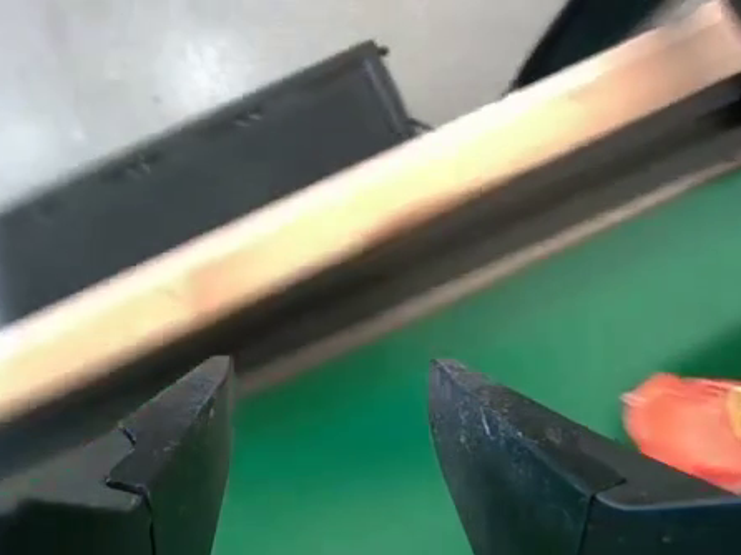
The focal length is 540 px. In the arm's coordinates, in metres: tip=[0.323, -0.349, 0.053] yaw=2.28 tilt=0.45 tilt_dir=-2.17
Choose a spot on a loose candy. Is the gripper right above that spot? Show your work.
Loose candy: pixel (726, 414)
Where the gripper would land: (348, 373)
Gap right in the picture ≈ 0.094 m
Gap up in the picture ≈ -0.008 m
Picture right, in the arm's axes = (cos(yaw), sin(yaw)) = (cos(2.28), sin(2.28)) = (-0.651, 0.759)
Picture up, in the arm's axes = (-sin(yaw), cos(yaw)) = (-0.759, -0.651)
Move = gap right * picture right + gap up * picture up = 0.094 * (-0.651, 0.759) + (-0.008) * (-0.759, -0.651) = (-0.055, 0.077) m
Goal = tip + move = (0.323, -0.349) + (-0.055, 0.077) = (0.268, -0.272) m
Distance to move = sqrt((-0.055)^2 + 0.077^2) = 0.095 m
Lined up (within 0.02 m)? 0.095 >= 0.02, so no
